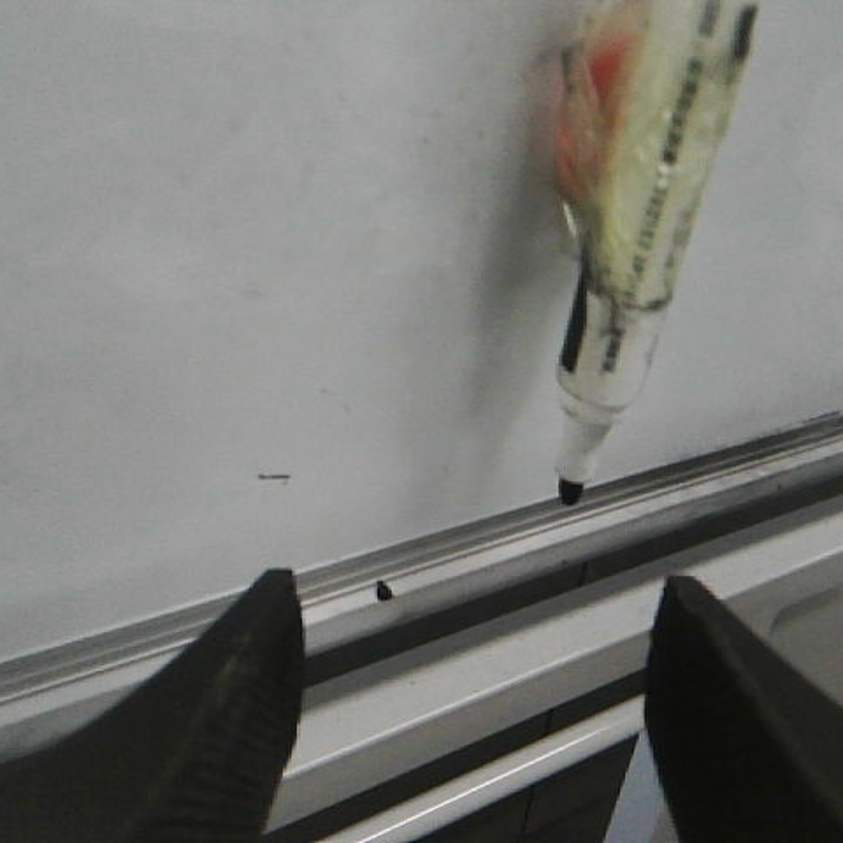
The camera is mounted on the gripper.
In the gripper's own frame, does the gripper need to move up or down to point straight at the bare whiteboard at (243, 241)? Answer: up
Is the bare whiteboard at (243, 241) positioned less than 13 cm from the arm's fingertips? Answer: yes
